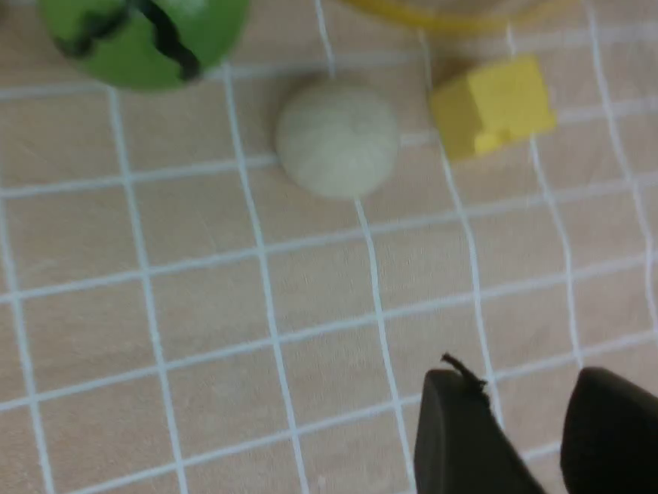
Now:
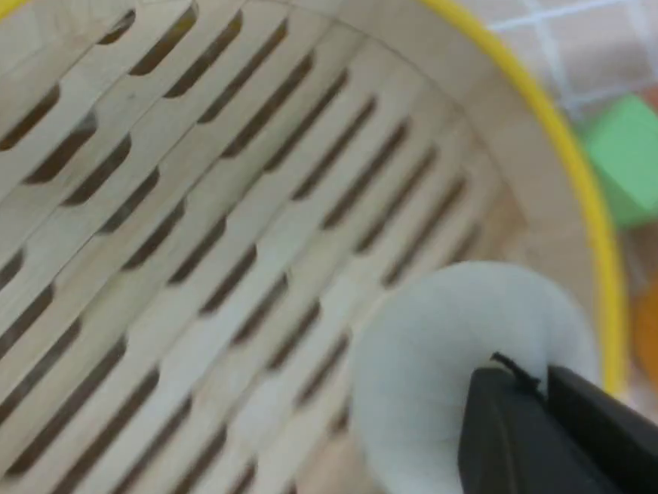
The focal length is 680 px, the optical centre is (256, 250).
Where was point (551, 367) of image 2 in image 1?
on the gripper
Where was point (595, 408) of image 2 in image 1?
on the gripper
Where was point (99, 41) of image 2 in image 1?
out of view
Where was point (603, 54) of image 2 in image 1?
out of view
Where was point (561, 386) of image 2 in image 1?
on the gripper
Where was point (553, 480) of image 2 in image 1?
on the gripper
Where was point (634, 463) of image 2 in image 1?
on the gripper
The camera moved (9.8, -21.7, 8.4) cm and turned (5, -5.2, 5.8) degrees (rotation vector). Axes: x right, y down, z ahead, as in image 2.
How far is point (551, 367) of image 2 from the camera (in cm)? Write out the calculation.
Match in image 1: it moves with the camera, so can't triangulate
Estimated depth ≈ 11.1 cm
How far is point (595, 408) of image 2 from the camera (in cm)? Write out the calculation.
Match in image 1: it moves with the camera, so can't triangulate
Estimated depth ≈ 9.8 cm
